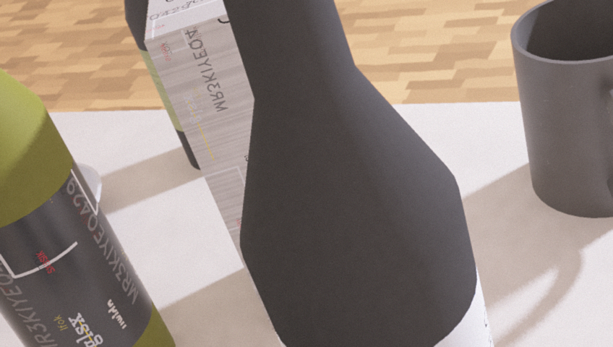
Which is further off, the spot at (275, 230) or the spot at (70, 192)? The farther one is the spot at (70, 192).
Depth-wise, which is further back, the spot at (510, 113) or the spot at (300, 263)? The spot at (510, 113) lies farther out.
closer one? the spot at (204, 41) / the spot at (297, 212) Pretty sure it's the spot at (297, 212).
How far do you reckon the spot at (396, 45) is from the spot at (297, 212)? I'd say 192.9 cm.
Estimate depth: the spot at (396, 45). I'd say 211.7 cm.
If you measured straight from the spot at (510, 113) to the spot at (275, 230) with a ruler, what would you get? 40.8 cm
